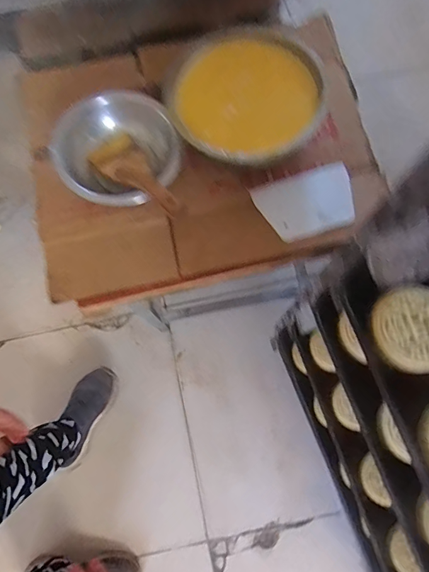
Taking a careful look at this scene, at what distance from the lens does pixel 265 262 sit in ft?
1.97

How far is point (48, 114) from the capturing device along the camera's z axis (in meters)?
0.71

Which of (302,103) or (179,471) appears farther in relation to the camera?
(179,471)

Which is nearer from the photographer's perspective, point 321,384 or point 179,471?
point 321,384

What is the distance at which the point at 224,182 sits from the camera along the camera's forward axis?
608 mm

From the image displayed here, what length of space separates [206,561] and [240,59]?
108.0 cm

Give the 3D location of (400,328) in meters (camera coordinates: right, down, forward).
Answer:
(0.157, 0.036, 0.336)

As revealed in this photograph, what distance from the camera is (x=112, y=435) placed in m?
1.07

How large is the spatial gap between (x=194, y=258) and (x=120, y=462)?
0.72 m

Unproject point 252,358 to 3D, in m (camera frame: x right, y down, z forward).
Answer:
(0.102, 0.194, 1.055)

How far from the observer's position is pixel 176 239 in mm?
584

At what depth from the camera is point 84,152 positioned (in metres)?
0.60

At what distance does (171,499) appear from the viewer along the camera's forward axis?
1.02 m

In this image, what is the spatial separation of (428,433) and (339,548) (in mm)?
816

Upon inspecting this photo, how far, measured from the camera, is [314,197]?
2.000ft

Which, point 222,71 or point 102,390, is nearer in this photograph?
point 222,71

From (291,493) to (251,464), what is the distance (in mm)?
116

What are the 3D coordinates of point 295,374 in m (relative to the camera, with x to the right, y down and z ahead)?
(0.142, 0.155, 0.694)

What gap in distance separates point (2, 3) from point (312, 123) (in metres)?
0.49

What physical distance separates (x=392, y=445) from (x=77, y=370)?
0.91m

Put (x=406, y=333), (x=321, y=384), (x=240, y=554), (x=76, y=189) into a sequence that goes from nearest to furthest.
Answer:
(x=406, y=333) < (x=76, y=189) < (x=321, y=384) < (x=240, y=554)

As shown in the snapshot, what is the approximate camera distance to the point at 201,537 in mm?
985

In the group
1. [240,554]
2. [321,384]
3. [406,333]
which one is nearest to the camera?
[406,333]
